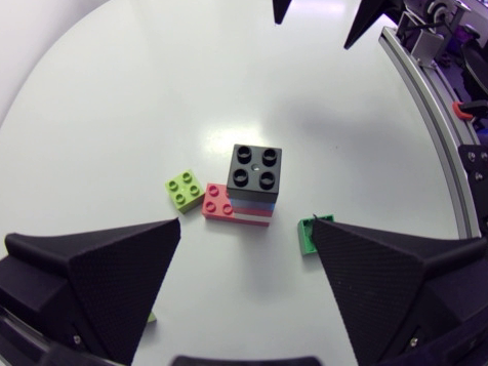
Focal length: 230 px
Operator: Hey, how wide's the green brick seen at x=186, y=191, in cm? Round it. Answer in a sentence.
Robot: The width across the green brick seen at x=186, y=191 works out to 3 cm.
